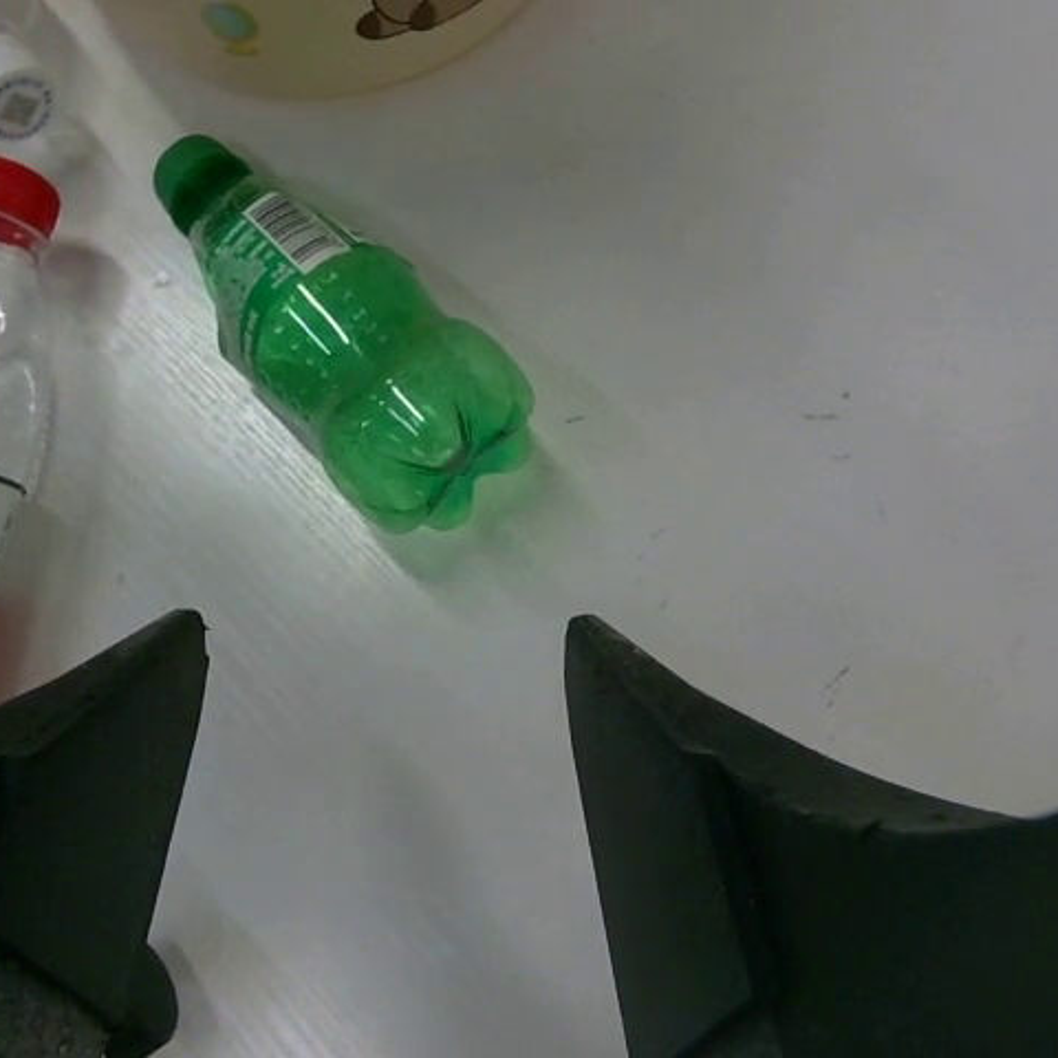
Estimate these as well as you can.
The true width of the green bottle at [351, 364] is 6 centimetres.
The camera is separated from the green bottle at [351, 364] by 23 centimetres.
